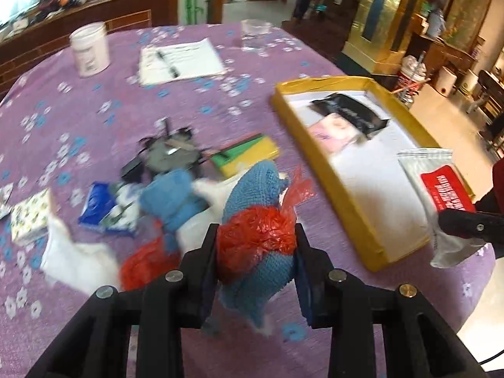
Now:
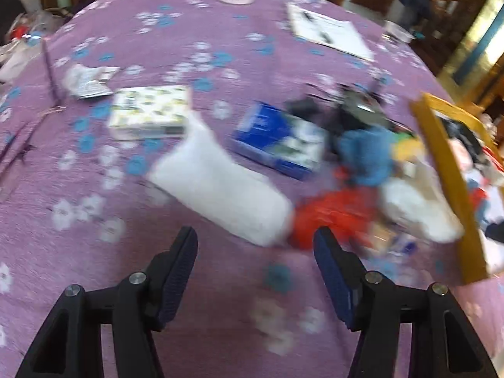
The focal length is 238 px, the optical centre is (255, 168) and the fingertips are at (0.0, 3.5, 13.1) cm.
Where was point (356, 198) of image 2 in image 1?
[161, 245]
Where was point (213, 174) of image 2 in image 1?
[66, 258]
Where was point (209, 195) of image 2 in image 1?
[69, 273]
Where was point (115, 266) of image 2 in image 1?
[42, 331]
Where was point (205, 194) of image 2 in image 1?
[67, 273]
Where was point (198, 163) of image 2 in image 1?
[58, 252]
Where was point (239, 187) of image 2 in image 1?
[79, 263]
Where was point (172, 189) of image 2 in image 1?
[54, 273]
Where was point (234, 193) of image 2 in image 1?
[77, 269]
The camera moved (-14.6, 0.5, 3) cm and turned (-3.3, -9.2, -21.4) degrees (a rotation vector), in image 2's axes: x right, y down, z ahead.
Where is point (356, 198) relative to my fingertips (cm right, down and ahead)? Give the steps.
Same point in image 1: (161, 245)
Lens distortion: too large to triangulate
Estimated depth ≈ 16.6 cm
Right of the camera ≈ 7.6 cm
Down from the camera ≈ 2.2 cm
From the fingertips = (right, down, depth) − fingertips = (7.6, 2.2, 16.6) − (0.0, 3.5, 13.1) = (7.6, -1.3, 3.5) cm
Would closing now pinch that exact spot? no
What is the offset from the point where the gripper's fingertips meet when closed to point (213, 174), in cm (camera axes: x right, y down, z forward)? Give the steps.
Same point in image 1: (66, 258)
Lens distortion: too large to triangulate
Estimated depth ≈ 16.8 cm
Right of the camera = (x − centre x) × depth / focal length = (213 − 255) × 16.8 / 238 = -3.0 cm
Down from the camera = (y − centre y) × depth / focal length = (174 − 168) × 16.8 / 238 = 0.4 cm
From the fingertips = (right, down, depth) − fingertips = (-3.0, 0.4, 16.8) − (0.0, 3.5, 13.1) = (-3.0, -3.1, 3.7) cm
Would closing now pinch that exact spot? no
